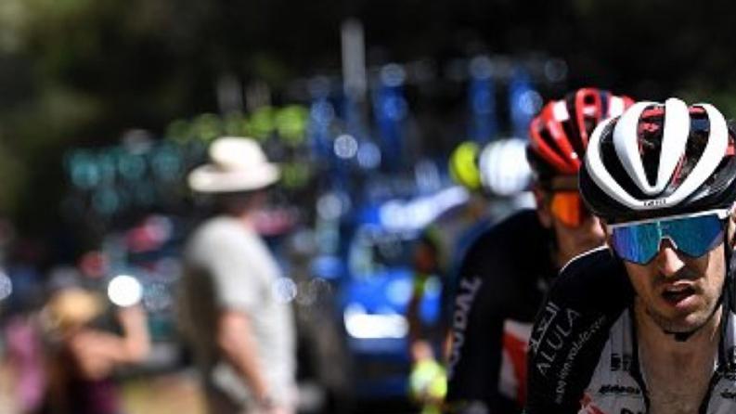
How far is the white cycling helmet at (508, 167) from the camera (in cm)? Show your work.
Edge pixels: (504, 138), (504, 197)
Actual size ~ 25.9 cm
Size in the image = 197 - 138 = 59 px
Focal length ~ 4610 px
Distance = focal length * actual size / size in the image = 4610 * 25.9 / 59 = 2023.7 cm
